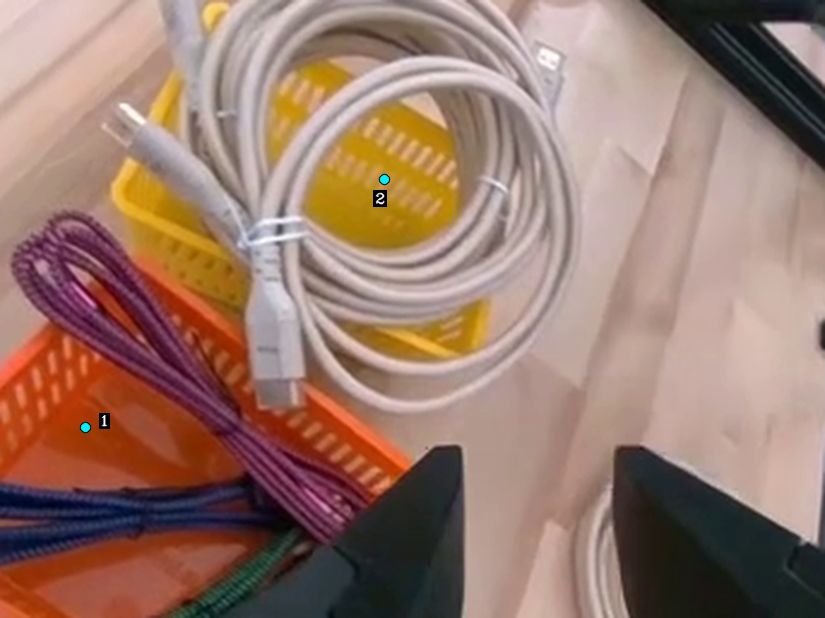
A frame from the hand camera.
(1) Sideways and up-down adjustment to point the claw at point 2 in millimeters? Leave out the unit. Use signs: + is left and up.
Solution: +55, +4
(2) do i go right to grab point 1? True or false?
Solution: False.
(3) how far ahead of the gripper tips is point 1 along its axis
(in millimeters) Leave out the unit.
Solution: 164
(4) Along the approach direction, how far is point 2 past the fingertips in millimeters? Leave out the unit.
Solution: 294
